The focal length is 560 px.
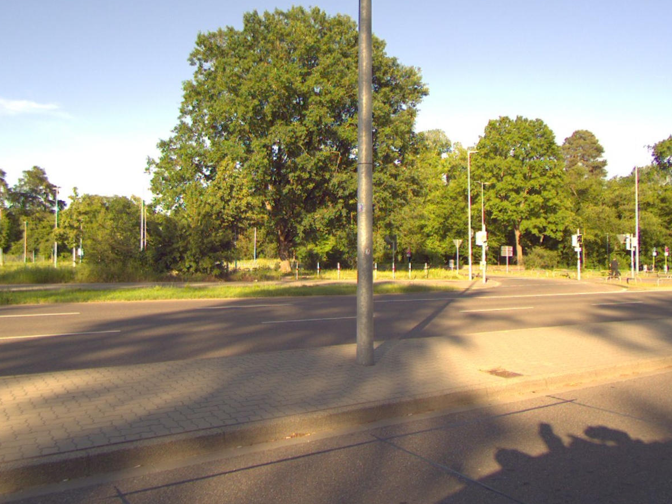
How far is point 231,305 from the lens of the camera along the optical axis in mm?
13534

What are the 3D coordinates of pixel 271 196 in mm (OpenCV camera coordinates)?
(-4965, -4063, 41819)

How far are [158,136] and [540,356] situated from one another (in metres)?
41.9

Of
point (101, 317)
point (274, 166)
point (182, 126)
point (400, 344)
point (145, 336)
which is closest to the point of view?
point (400, 344)

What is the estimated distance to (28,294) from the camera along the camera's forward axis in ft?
48.4

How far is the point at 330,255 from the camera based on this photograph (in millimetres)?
55047

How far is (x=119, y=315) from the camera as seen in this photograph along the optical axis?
11.0m

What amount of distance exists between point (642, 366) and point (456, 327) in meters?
3.36

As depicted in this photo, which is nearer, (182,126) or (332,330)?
(332,330)

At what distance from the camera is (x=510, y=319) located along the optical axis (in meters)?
12.1

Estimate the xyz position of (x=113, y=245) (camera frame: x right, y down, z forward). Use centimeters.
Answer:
(-1068, -29, 2564)

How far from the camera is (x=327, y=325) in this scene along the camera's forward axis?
10316 mm

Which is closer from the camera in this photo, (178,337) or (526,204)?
(178,337)

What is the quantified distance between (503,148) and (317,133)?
48.0 metres

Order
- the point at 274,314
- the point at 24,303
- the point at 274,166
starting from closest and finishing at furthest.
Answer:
1. the point at 274,314
2. the point at 24,303
3. the point at 274,166

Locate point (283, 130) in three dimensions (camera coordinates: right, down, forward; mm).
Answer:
(-3555, -7781, 36998)

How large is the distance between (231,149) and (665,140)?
73703 millimetres

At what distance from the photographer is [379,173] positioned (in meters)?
39.6

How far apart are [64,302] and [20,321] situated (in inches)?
159

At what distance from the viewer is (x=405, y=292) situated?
2044 centimetres

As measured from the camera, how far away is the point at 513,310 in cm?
1407

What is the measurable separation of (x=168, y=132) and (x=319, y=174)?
41.8ft

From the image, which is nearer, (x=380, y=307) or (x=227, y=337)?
(x=227, y=337)
